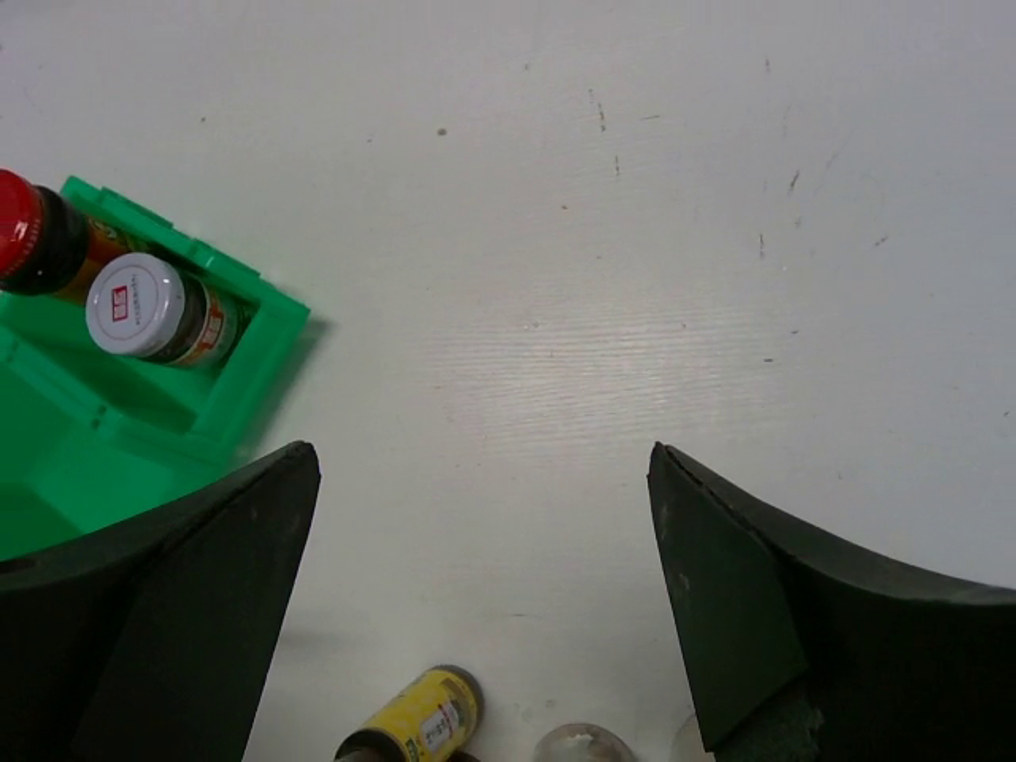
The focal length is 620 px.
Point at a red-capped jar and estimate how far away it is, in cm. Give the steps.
Location: (54, 250)
Edge pixels: (28, 294), (76, 209)
Apparent size = sqrt((76 - 28)^2 + (294 - 209)^2) = 98 px
Physical size: about 5.7 cm
Depth = focal length * physical size / apparent size = 620 * 5.7 / 98 = 36.1 cm
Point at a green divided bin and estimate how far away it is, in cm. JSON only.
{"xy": [111, 437], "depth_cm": 37.0}
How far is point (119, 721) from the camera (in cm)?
7.6
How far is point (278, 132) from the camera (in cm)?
47.1
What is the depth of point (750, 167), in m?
0.38
